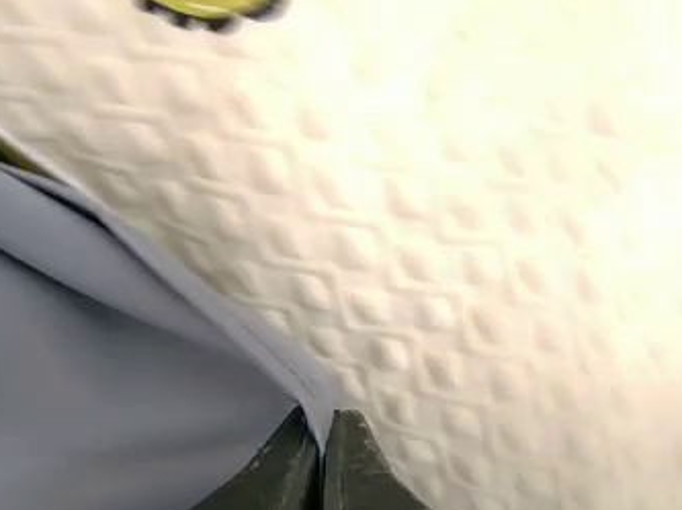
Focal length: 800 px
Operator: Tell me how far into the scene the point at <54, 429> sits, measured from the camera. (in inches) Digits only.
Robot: 6.9
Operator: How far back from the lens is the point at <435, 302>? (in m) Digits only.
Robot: 0.182
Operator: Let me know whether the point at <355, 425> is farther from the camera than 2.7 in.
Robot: Yes
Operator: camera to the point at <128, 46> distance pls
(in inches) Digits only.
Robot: 6.6
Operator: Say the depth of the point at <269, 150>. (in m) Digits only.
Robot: 0.173
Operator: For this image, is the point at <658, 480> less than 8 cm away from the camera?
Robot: No
